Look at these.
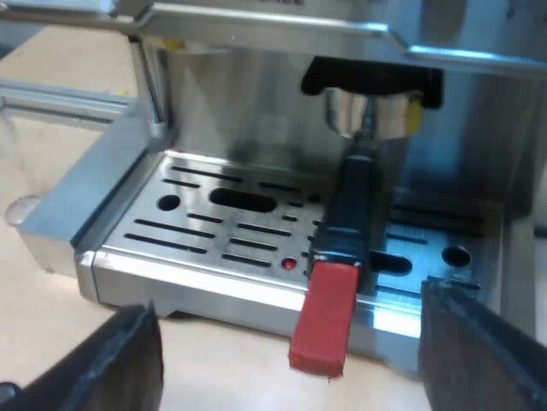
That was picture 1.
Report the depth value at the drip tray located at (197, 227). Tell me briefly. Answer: 0.392 m.
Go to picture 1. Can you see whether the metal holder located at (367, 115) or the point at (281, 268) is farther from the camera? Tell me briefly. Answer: the point at (281, 268)
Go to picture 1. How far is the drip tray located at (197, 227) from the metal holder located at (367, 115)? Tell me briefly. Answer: Approximately 0.165 m.
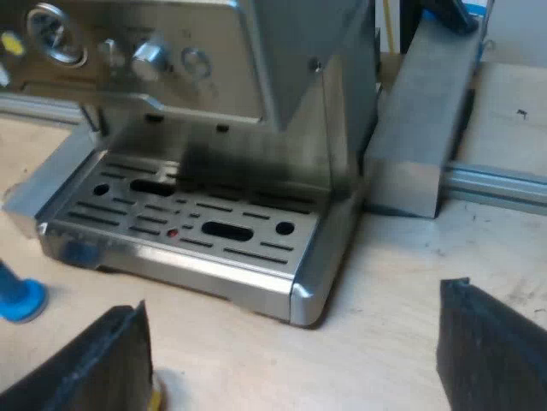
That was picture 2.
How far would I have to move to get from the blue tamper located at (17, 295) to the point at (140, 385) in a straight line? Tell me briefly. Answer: Looks like 0.497 m.
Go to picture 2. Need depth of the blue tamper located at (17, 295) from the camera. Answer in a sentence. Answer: Its depth is about 0.537 m.
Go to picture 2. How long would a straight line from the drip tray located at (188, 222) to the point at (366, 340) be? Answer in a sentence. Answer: That's roughly 0.210 m.
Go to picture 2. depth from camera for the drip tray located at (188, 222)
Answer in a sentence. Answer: Its depth is about 0.533 m.
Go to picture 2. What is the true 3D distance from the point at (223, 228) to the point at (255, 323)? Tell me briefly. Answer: Just about 0.099 m.
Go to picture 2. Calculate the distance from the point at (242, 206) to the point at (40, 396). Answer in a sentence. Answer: That's roughly 0.469 m.
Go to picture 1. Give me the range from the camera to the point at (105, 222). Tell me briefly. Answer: Roughly 0.408 m from the viewpoint.
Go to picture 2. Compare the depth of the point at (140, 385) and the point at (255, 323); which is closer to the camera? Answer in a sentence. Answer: I'd say the point at (140, 385).
